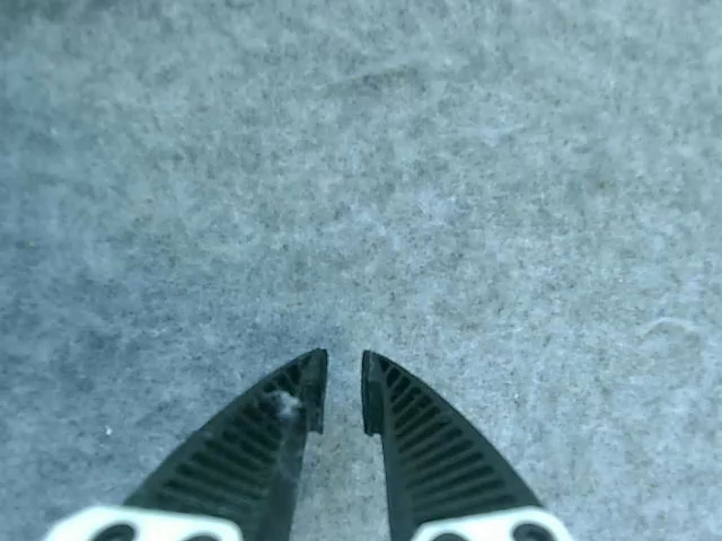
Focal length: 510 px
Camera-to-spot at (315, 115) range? About 16.6 centimetres
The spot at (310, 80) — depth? About 16.7 centimetres
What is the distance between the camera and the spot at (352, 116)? About 16.9 centimetres
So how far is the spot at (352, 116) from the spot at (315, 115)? About 1.2 centimetres
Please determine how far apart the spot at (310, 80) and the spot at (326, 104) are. About 0.9 centimetres
